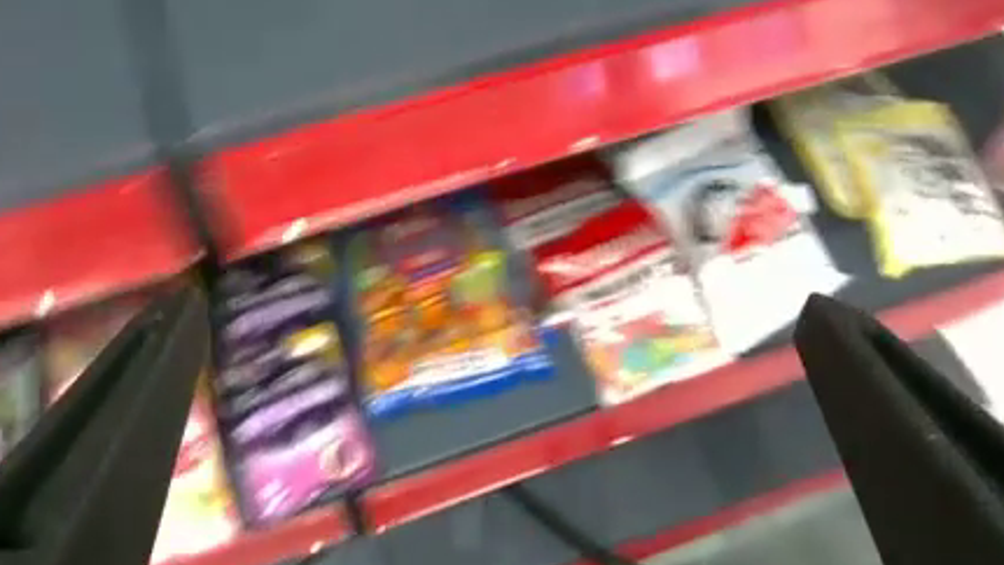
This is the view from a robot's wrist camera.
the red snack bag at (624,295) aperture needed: 11.3 centimeters.
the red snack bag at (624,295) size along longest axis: 16.1 centimeters.
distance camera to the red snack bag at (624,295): 68.1 centimeters.
